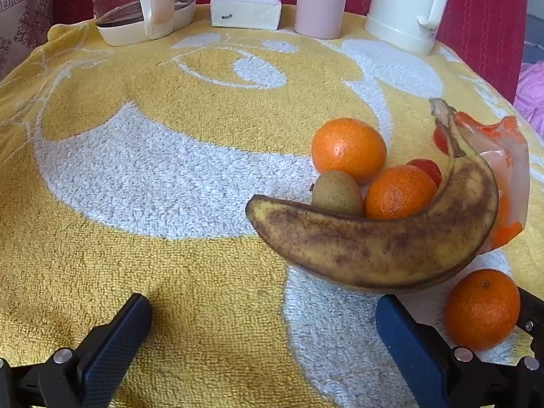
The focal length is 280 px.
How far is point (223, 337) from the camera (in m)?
0.105
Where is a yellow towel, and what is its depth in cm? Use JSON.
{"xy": [263, 393], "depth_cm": 8.9}
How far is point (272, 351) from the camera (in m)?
0.102
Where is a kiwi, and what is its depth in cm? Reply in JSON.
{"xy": [336, 193], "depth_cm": 12.4}
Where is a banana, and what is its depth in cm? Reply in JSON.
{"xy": [414, 252], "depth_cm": 9.0}
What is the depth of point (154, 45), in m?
0.273
